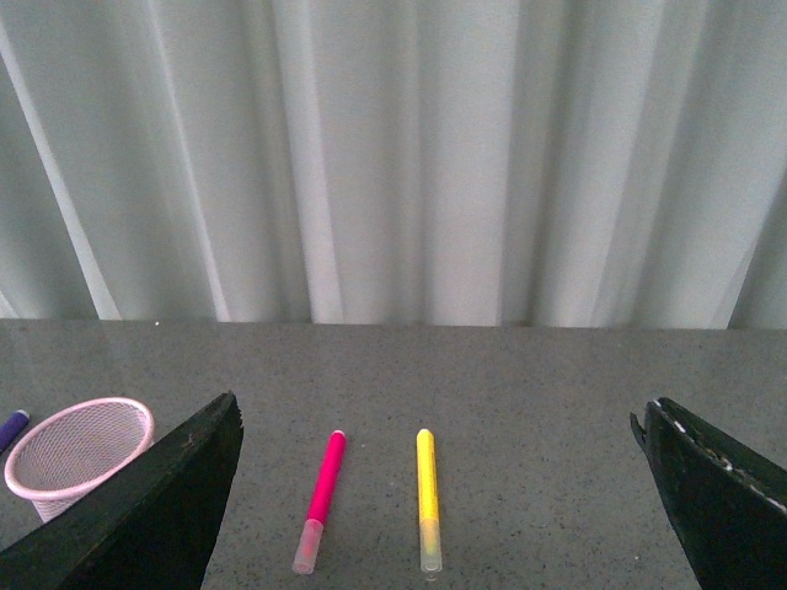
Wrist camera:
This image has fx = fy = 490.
**Are the gripper fingertips closer than 81 cm to the pink pen?
(a) Yes
(b) No**
(a)

